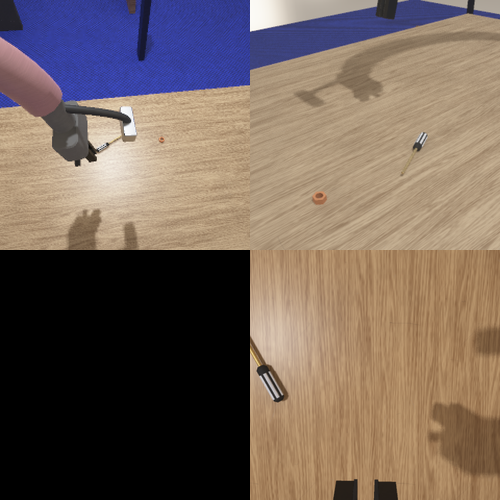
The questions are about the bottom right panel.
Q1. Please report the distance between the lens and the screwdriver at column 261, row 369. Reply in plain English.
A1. That's 282 millimeters.

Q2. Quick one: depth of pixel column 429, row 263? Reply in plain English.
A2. 282 millimeters or so.

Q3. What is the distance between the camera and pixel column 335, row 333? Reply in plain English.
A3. Around 291 millimeters.

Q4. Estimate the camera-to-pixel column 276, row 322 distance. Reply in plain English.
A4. Approximately 288 millimeters.

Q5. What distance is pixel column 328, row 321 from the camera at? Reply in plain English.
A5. I'd say 289 millimeters.

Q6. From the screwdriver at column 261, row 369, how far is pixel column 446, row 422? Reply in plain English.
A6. Roughly 221 millimeters.

